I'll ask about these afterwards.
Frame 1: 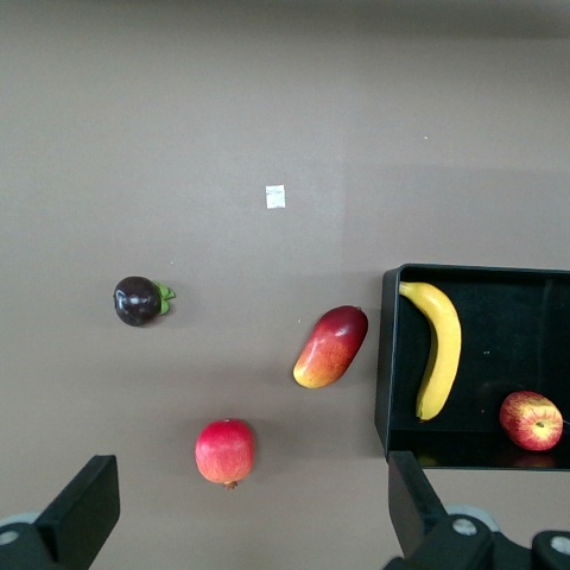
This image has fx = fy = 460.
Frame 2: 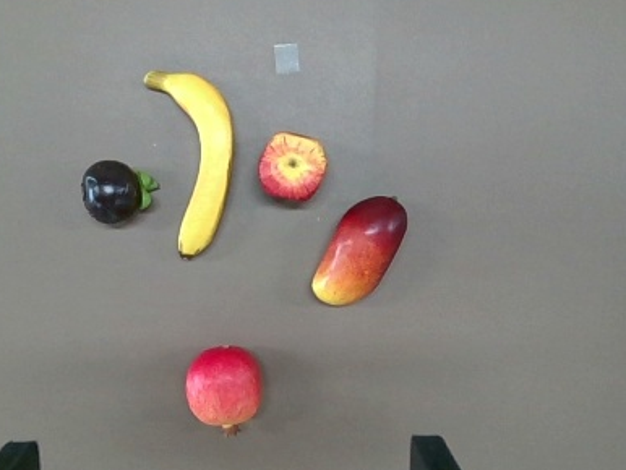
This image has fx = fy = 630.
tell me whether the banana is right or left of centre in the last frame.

Left

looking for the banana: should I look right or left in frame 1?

Right

